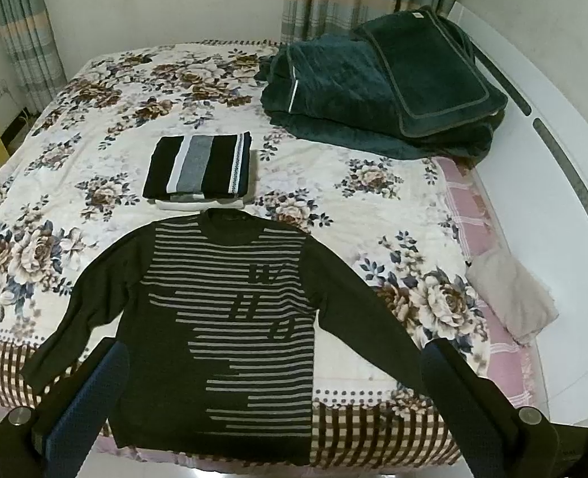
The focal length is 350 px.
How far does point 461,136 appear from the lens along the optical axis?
3.469 feet

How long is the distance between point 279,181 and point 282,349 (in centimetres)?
49.8

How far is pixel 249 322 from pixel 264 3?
5.291 feet

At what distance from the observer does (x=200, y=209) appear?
2.927 ft

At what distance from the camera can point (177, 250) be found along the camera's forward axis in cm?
82.3

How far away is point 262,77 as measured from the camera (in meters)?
1.303

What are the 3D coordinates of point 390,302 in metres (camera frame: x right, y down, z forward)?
(0.233, 0.153, 0.803)

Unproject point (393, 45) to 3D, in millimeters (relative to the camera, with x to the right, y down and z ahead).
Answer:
(373, -710, 1102)

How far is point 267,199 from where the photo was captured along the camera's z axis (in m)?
0.956

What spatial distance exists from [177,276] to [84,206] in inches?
15.33

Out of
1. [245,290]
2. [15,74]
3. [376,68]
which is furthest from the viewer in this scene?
[15,74]

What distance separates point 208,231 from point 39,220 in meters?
0.534

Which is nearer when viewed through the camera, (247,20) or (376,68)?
(376,68)

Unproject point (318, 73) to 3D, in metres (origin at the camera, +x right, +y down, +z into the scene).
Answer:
(0.084, -0.549, 1.064)

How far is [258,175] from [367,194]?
32.8cm

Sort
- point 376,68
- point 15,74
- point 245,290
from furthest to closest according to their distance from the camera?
point 15,74 > point 376,68 > point 245,290

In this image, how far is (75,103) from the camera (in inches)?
46.38

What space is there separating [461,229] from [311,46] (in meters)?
0.816

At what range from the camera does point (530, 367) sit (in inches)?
27.83

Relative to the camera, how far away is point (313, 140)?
3.672ft

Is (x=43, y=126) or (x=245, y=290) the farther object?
(x=43, y=126)

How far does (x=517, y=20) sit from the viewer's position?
0.893 meters

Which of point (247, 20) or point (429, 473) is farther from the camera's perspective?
point (247, 20)
